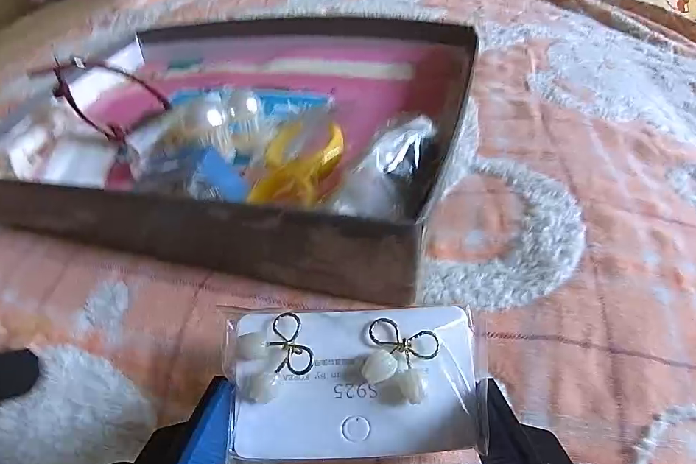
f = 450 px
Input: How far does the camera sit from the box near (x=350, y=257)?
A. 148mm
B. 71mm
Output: A
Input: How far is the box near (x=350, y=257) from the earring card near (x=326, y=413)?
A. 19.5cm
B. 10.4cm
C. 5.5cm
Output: C
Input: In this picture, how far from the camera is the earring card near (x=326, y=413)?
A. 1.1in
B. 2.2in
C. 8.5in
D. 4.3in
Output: D
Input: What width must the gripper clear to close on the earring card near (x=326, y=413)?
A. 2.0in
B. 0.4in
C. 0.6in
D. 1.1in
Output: A
